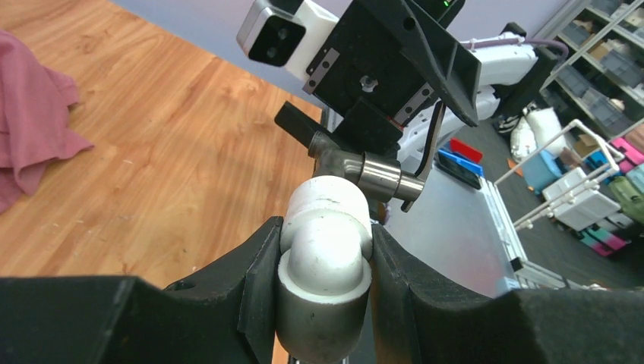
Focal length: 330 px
1. Less than 0.059 m from the camera: is that where point <295, 349> is? Return a boolean.
false
2. How far off is point <194, 46> from whoever took this picture (meters)?
0.678
3. What's the z-distance of point <504, 181> from the camera (meters)?
3.385
4. Tell me the distance from the camera to point <61, 80>. Give it in meters.
0.430
5. Tell me: point <268, 145> or point <339, 322>, which is nearer the camera?
point <339, 322>
6. Estimate the real-world distance between point <339, 322> and point <373, 249>. Give it in meters.
0.027
7. Tell me the distance from the viewpoint to point <373, 249>. Give it in meters.
0.117
